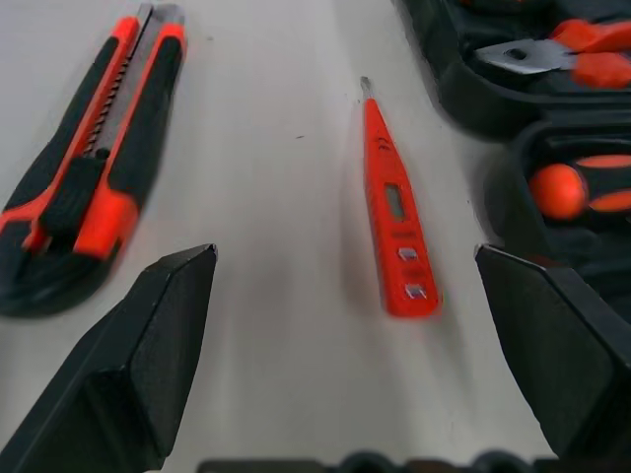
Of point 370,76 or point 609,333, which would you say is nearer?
point 609,333

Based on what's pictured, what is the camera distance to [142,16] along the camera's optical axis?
177mm

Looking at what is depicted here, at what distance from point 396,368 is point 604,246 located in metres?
0.092

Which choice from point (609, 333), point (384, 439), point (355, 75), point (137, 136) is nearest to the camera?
point (609, 333)

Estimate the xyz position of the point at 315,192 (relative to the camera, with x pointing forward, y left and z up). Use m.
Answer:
(0.147, 0.001, 0.018)

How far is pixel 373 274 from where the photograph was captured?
0.134 m

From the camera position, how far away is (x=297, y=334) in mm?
122

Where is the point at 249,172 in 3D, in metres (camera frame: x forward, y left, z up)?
(0.148, 0.025, 0.025)

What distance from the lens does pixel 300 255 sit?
0.134 metres

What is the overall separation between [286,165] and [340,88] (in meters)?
0.050

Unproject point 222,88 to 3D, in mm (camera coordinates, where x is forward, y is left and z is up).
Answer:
(166, 40, 65)

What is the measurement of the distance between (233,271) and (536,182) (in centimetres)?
11.9

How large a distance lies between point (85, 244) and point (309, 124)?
95 mm

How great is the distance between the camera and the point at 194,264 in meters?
0.087

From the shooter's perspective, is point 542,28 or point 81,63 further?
point 542,28

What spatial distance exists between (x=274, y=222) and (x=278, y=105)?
0.188 ft

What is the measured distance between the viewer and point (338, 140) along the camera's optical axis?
6.30 inches

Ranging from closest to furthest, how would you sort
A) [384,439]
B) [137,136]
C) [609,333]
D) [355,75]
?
[609,333] < [384,439] < [137,136] < [355,75]

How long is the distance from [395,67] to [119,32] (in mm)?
124

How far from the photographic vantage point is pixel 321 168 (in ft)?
0.501

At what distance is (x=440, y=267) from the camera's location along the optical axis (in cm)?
13.7

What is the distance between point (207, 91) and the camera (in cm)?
16.3
